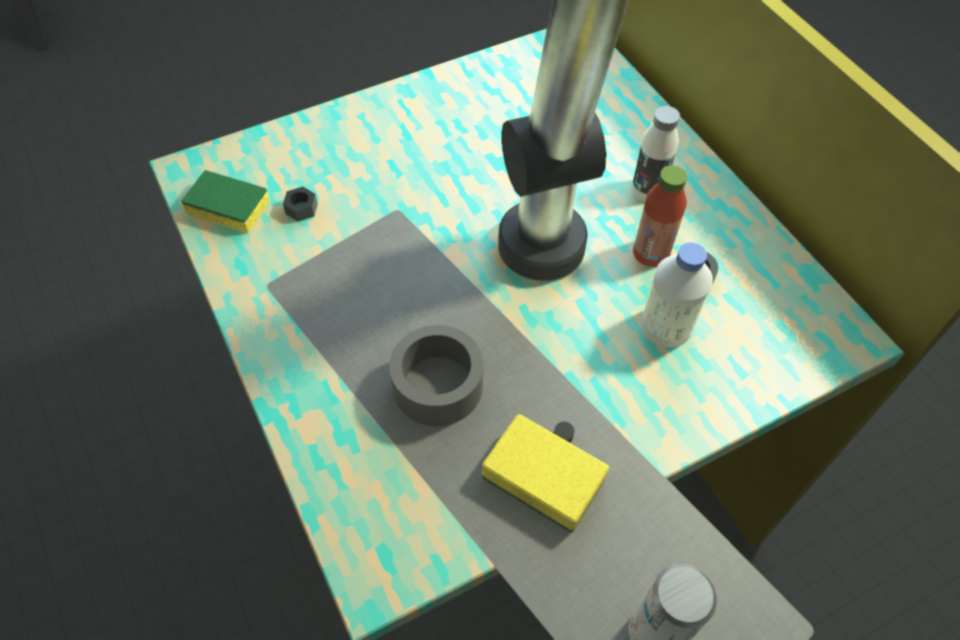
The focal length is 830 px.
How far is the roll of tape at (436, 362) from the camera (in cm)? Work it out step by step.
Physical size ≈ 11.2 cm
Endpoints: (436, 325), (436, 425)
Size in the image = 425 - 325 = 100 px
Depth = focal length × physical size / size in the image = 830 × 11.2 / 100 = 93.0 cm
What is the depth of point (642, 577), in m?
0.827
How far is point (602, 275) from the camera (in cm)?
103.7
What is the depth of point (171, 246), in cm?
193.1
